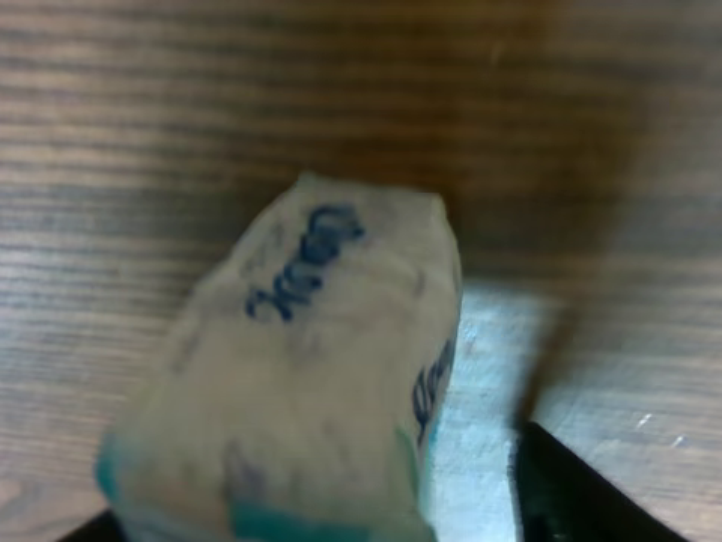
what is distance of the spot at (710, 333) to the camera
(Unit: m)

Looks like 0.08 m.

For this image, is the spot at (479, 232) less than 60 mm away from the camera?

no

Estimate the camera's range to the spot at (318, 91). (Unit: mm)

About 69 mm.

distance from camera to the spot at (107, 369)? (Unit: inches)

4 in.

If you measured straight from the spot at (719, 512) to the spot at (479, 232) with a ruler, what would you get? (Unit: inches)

It comes to 3 in.

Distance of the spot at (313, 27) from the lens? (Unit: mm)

It's roughly 65 mm from the lens.

